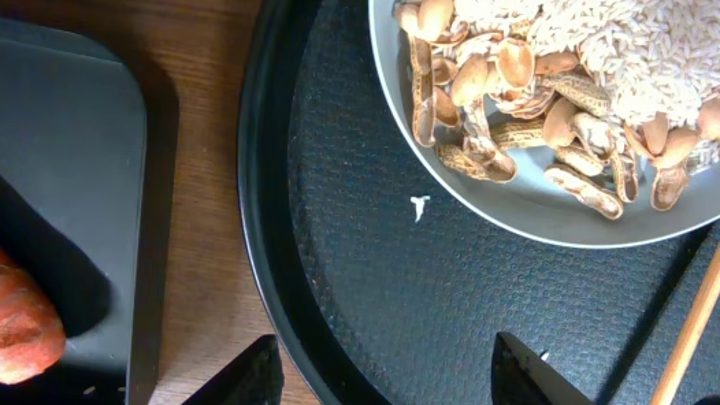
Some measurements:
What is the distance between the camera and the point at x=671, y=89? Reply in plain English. Seen from the camera, the point at x=671, y=89 lies at a depth of 17.0 cm.
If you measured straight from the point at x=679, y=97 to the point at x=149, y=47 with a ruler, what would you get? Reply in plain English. A straight line from the point at x=679, y=97 to the point at x=149, y=47 would be 22.1 cm long.
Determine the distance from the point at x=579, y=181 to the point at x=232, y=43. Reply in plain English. distance from the point at x=579, y=181 to the point at x=232, y=43 is roughly 15.9 cm
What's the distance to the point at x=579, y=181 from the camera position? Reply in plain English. The point at x=579, y=181 sits 18.4 cm from the camera.
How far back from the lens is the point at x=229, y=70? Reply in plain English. Seen from the camera, the point at x=229, y=70 lies at a depth of 19.3 cm.
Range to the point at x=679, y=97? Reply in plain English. The point at x=679, y=97 lies at roughly 17.1 cm from the camera.
